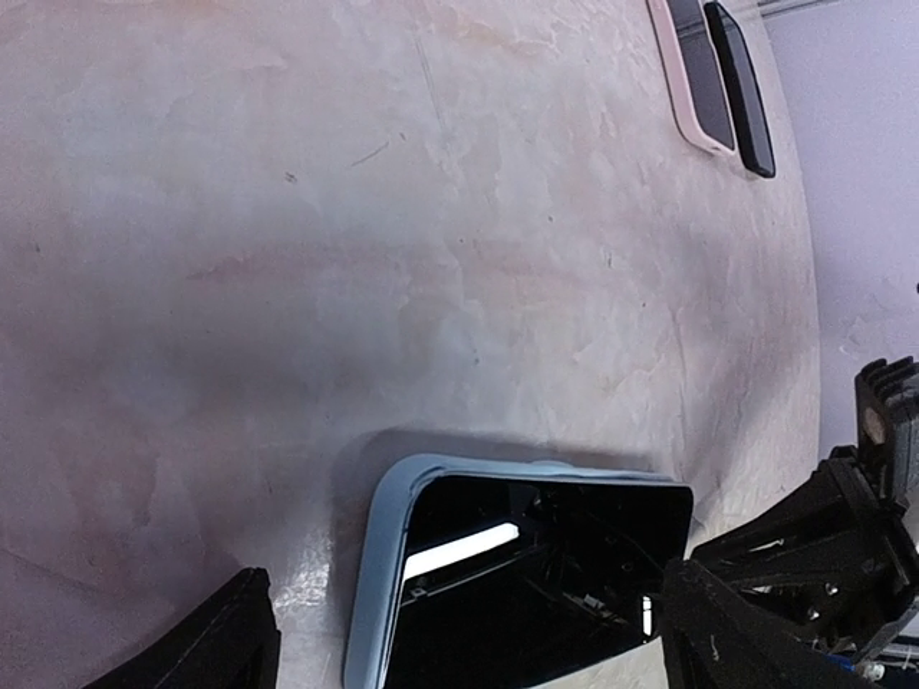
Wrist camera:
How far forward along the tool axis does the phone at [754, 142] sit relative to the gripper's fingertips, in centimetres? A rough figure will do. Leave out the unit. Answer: 30
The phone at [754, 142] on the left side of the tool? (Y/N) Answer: N.
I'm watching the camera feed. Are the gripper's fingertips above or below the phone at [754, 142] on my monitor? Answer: Below.
